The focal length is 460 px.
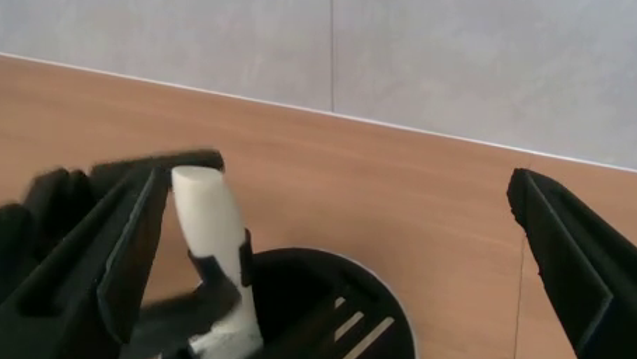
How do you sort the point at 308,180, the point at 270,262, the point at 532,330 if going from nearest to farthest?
the point at 270,262 → the point at 532,330 → the point at 308,180

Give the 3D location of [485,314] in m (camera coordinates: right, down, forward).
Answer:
(0.187, 0.152, 0.511)

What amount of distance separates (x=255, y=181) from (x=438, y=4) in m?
0.359

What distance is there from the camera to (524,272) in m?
0.553

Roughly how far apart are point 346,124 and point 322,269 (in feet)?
1.574

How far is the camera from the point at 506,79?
627 millimetres

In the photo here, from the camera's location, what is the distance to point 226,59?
2.568 ft

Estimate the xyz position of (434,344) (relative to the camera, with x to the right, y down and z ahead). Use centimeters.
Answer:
(12.4, 17.6, 48.4)

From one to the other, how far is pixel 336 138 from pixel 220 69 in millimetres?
243

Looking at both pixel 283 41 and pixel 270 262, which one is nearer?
pixel 270 262

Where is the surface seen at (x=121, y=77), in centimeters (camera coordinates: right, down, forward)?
(-39.8, -20.4, 91.4)

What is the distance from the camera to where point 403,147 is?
2.361 ft

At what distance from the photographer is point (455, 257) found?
22.64 inches

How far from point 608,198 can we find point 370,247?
338mm

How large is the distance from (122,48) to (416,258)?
0.669 metres

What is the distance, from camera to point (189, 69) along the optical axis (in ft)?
2.721

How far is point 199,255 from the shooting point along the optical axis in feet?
0.761

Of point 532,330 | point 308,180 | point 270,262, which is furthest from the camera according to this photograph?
point 308,180

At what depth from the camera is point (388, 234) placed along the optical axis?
610 mm

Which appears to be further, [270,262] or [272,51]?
[272,51]

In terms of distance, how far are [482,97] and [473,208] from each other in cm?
15.9

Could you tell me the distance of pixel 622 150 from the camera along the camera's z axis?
631mm

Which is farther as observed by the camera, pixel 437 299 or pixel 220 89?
pixel 220 89
